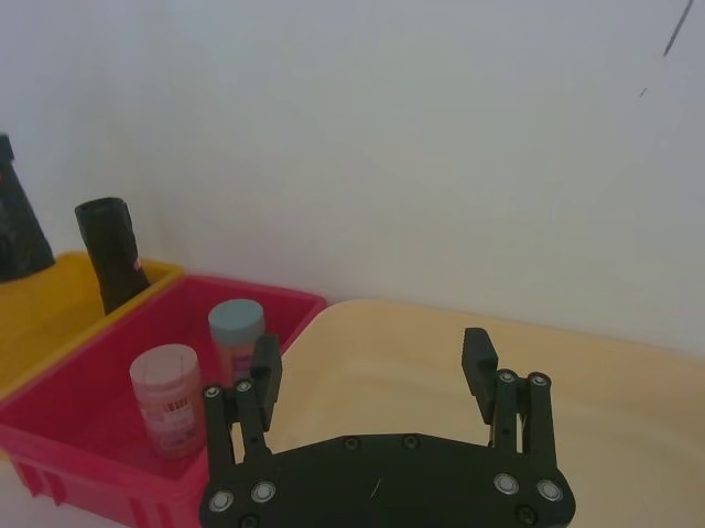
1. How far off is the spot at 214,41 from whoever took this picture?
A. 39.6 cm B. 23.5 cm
A
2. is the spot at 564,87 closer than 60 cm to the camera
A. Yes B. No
A
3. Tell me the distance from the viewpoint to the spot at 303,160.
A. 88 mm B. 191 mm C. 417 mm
C
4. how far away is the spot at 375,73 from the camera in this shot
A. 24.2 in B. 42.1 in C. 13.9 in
C
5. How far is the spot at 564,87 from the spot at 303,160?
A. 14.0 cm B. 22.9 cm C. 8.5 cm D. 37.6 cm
B
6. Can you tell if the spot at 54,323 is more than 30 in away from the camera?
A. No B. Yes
A
